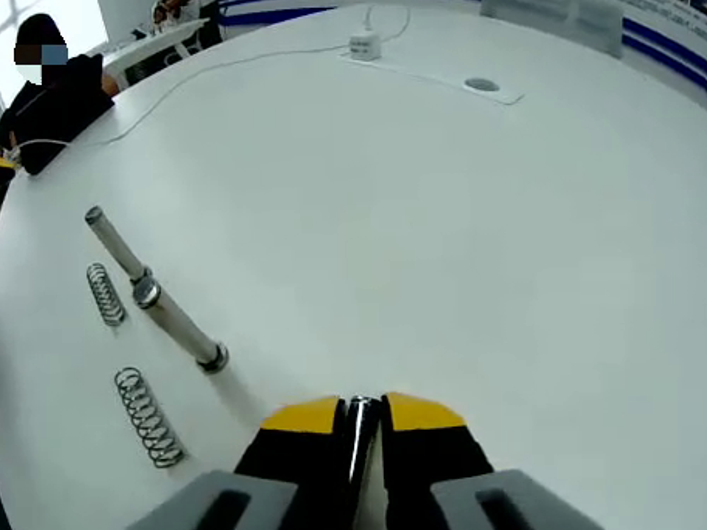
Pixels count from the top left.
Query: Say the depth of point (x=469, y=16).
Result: Approx. 65 cm.
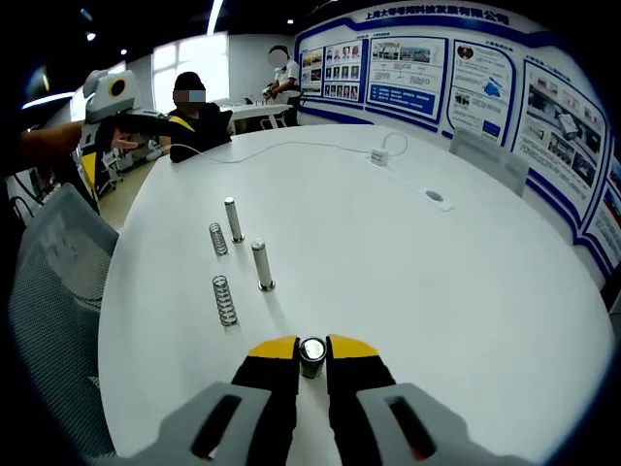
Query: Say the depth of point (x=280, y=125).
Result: Approx. 216 cm.
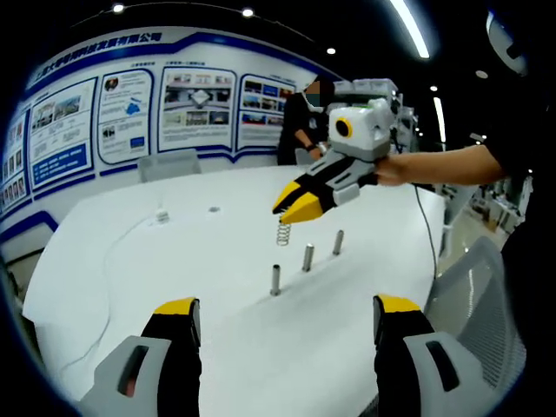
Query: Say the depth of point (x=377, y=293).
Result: Approx. 28 cm.
